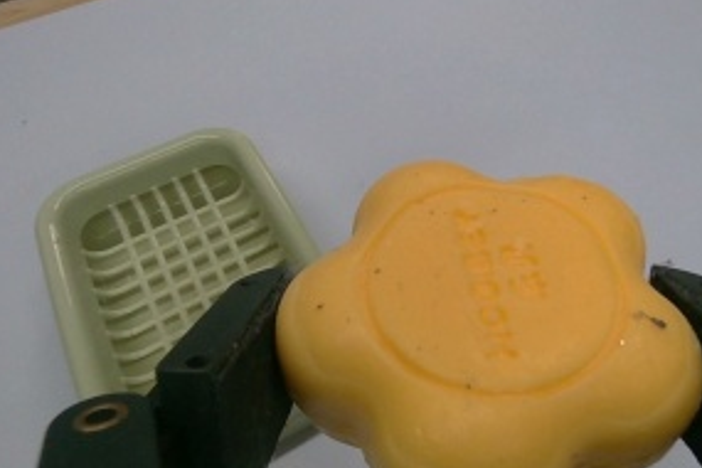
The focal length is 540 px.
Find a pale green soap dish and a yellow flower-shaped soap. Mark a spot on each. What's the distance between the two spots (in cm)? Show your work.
Pale green soap dish: at (176, 220), depth ~ 21.3 cm
Yellow flower-shaped soap: at (491, 358), depth ~ 6.7 cm
Gap in the image plane ~ 10.9 cm
Depth gap = 21.3 - 6.7 = 14.6 cm
Distance = sqrt(gap in the image plane**2 + depth gap**2) = sqrt(10.9**2 + 14.6**2) = 18.2 cm
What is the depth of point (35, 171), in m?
0.251
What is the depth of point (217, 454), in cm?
6.8
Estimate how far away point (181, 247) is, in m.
0.205
